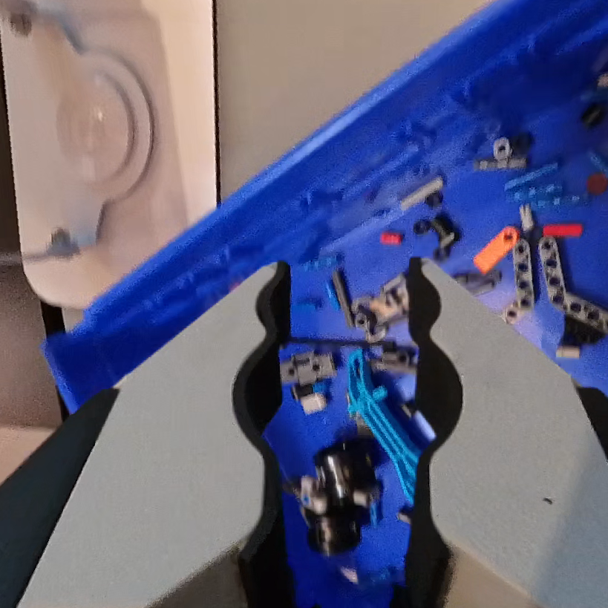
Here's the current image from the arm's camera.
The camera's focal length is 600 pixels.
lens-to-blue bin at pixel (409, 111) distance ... 0.202 metres
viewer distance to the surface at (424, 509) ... 0.072 metres
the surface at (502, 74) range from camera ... 0.199 metres
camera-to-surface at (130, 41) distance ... 0.360 metres
